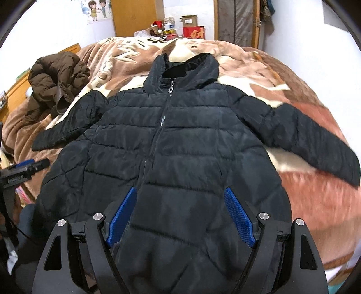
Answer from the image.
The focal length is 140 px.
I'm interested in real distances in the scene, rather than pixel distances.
Prompt: How far does the point at 109,162 sit from the point at 222,136? Reply in plain English.
Response: The distance is about 240 mm.

Prompt: How far does the point at 238,253 sit from the point at 74,195? Reply in plain English.
Response: The distance is about 304 mm.

Prompt: How far does the point at 141,50 sit from the point at 168,244? Reply in plain English.
Response: The distance is about 864 mm.

Prompt: Which is further into the scene, the point at 222,136 or the point at 141,50? Reply in plain English.
Response: I'd go with the point at 141,50.

Prompt: Give me the range from the camera to the point at 74,195. Reply in plain English.
Response: Approximately 210 mm.

Prompt: What's the camera's distance to the point at 238,253? Reply in plain English.
Response: It's about 135 mm away.

